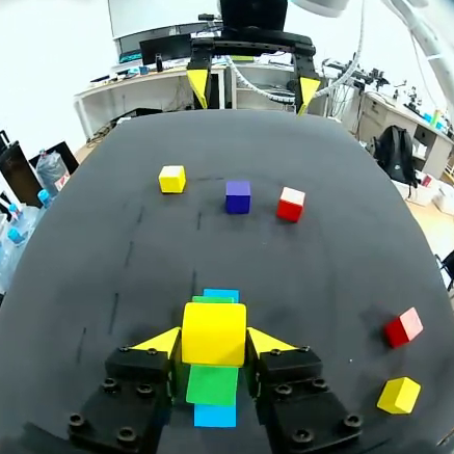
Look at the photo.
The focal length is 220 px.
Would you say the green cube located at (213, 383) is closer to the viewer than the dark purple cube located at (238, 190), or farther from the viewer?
closer
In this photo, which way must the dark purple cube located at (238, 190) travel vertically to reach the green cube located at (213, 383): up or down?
down
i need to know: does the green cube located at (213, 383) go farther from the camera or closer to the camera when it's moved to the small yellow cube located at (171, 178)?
farther
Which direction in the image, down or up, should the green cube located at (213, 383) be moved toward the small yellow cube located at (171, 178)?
up
